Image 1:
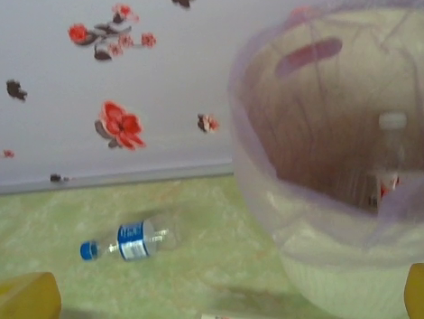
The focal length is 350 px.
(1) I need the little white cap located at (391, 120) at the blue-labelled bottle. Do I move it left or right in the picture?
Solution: Left.
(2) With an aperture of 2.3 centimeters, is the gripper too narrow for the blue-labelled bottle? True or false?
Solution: True.
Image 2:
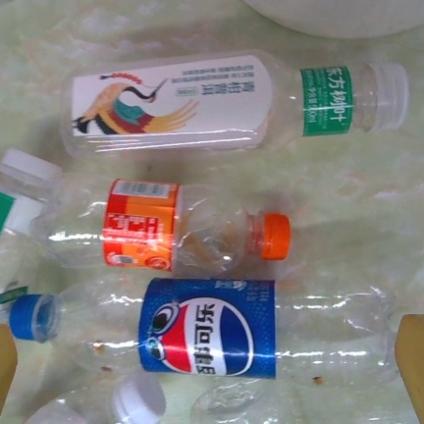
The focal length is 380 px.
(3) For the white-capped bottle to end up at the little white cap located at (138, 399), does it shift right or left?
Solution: Left.
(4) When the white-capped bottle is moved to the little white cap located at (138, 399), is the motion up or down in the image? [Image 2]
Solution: Down.
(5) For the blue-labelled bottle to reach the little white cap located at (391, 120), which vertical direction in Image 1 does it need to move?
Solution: Up.
